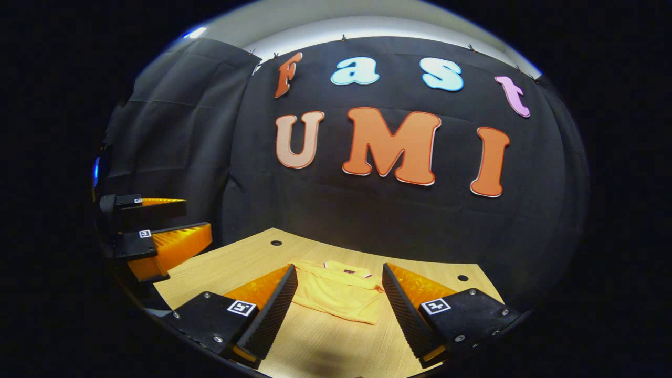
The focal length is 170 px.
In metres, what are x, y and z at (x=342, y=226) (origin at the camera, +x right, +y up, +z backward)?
(0.021, -0.160, -0.713)

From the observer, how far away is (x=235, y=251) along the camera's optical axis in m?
0.52

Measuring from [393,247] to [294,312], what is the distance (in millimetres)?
489

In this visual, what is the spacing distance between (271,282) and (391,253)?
646 millimetres

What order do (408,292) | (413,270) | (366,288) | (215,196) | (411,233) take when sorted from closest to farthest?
(408,292)
(366,288)
(413,270)
(411,233)
(215,196)

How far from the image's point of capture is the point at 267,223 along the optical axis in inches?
32.67

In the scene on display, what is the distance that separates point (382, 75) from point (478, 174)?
23.22 inches

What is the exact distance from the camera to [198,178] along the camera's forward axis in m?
0.65

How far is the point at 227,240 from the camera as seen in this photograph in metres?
0.74

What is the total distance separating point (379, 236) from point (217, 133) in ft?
3.23

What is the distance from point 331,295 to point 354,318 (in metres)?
0.11

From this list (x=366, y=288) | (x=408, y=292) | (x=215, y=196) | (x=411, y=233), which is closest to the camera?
(x=408, y=292)

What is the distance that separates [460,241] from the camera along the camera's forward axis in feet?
1.71

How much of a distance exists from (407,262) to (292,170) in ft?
2.26

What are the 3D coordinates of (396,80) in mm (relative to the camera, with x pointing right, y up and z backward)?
(244, 533, -509)

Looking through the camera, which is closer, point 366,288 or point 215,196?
point 366,288

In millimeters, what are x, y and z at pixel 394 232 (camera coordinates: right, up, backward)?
(228, -177, -630)

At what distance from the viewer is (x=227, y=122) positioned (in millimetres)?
686

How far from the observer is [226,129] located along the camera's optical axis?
2.257ft

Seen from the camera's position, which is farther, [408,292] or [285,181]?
[285,181]

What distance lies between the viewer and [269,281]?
109 millimetres

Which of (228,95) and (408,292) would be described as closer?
(408,292)

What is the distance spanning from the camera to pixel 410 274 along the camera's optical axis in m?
0.11
